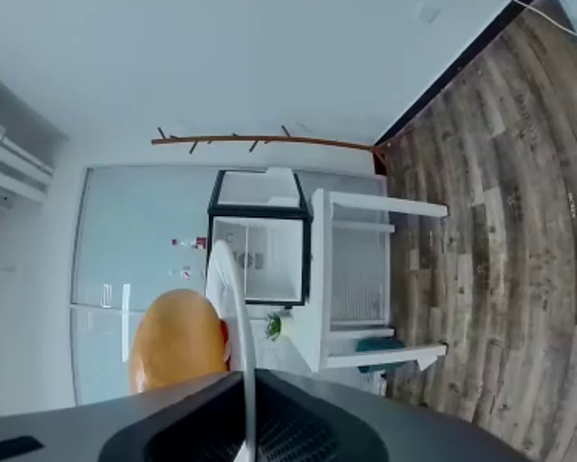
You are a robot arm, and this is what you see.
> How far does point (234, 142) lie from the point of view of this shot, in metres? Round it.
1.6
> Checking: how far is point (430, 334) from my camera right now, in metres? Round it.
1.2
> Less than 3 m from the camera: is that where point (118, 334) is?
Yes
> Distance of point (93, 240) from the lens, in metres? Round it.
1.3
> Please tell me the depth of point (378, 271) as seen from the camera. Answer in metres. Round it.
1.6
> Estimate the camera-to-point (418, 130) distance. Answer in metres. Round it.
1.4
